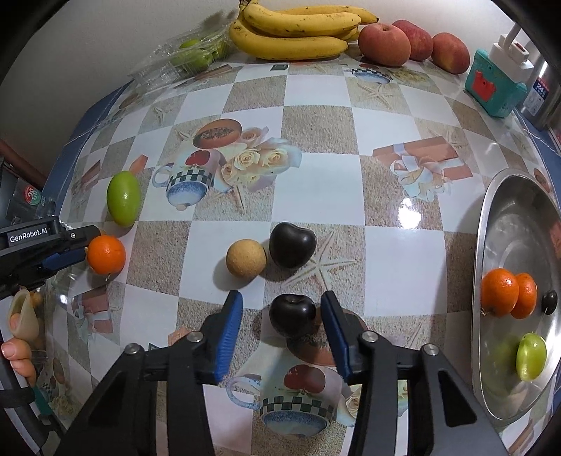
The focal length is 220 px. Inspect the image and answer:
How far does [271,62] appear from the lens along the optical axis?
0.701 ft

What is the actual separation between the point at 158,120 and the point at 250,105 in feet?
0.426

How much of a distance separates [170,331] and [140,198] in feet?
0.432

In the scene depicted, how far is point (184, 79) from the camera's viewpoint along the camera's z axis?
0.242 meters

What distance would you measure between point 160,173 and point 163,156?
0.023 m

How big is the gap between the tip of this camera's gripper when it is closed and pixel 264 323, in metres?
0.020

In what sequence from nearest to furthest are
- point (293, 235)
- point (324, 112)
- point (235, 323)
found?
point (235, 323)
point (293, 235)
point (324, 112)

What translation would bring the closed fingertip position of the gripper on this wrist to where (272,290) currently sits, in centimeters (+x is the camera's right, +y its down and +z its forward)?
(-0.5, -0.4, 0.8)

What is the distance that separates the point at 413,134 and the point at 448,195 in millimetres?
65

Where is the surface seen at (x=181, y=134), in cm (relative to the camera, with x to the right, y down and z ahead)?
(-10.5, -11.5, 19.4)

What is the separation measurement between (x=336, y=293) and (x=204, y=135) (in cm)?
18.5

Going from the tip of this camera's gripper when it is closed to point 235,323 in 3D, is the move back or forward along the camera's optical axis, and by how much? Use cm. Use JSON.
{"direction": "back", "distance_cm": 3.1}

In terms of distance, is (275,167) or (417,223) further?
(275,167)

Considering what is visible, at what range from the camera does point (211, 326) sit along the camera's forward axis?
8.4 centimetres

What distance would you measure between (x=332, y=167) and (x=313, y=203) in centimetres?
3.4

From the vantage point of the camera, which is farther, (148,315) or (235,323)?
(148,315)

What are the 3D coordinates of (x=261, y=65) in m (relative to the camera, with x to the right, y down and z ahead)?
(-0.023, -0.231, 0.213)

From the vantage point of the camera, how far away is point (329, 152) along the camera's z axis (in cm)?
15.9

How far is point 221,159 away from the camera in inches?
6.84

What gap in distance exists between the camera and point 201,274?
148mm

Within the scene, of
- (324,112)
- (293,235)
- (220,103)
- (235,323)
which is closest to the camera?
(235,323)

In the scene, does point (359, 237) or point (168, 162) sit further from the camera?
point (168, 162)

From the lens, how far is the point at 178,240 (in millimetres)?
159

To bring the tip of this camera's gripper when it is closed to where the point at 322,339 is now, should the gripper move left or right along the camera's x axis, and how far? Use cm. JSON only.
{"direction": "right", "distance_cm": 2.6}

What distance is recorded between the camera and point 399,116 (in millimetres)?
159

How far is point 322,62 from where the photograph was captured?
200 millimetres

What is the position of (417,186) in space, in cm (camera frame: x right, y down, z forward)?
(10.8, -4.3, 13.9)
